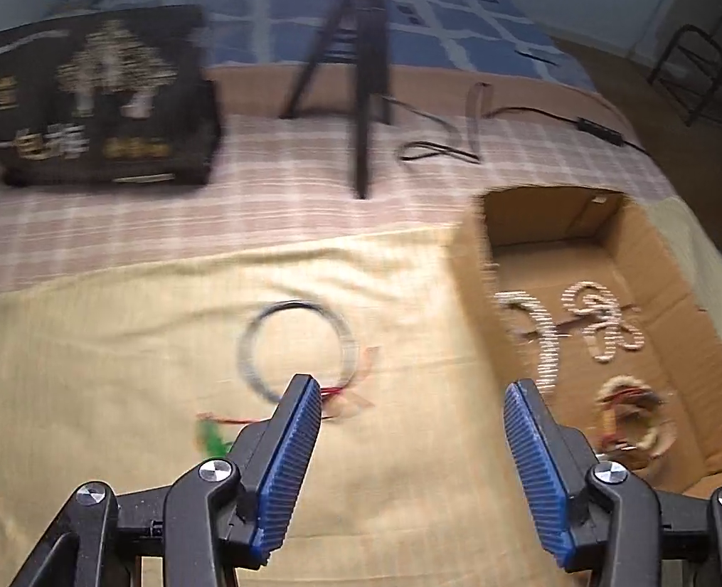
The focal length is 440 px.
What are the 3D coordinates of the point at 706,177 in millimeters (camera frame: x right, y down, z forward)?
(1229, -411, 1171)

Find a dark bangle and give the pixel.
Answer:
(294, 349)

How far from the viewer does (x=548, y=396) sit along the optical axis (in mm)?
275

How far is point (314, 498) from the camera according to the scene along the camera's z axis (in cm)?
22.9

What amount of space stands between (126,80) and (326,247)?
20.0cm

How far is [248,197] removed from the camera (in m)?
0.342

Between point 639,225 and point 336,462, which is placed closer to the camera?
point 336,462

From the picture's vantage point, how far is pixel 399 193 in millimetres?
368

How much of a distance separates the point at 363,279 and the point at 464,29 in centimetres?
58.0

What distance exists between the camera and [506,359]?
250 mm

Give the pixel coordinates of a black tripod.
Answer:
(365, 111)

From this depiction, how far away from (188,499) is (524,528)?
0.231 m

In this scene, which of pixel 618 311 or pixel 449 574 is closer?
pixel 449 574

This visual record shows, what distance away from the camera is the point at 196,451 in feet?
0.765

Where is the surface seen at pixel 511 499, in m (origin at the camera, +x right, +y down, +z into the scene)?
(0.090, 0.129, 0.239)

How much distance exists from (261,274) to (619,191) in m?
0.295

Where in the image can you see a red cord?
(208, 435)

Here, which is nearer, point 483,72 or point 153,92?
point 153,92

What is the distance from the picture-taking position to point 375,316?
29.7cm

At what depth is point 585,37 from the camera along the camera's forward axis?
1.567 meters

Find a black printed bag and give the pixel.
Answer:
(95, 103)
